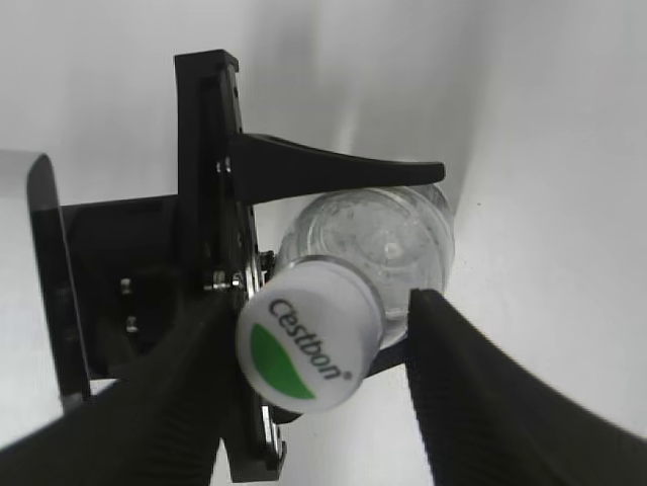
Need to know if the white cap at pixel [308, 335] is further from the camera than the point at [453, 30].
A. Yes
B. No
B. No

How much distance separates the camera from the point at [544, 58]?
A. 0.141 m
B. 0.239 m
B. 0.239 m

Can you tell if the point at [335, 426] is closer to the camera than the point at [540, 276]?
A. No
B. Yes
A. No

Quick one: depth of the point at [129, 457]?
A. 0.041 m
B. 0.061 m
B. 0.061 m

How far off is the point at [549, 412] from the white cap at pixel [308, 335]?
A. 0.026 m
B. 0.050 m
B. 0.050 m

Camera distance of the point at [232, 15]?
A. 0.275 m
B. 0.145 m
A. 0.275 m

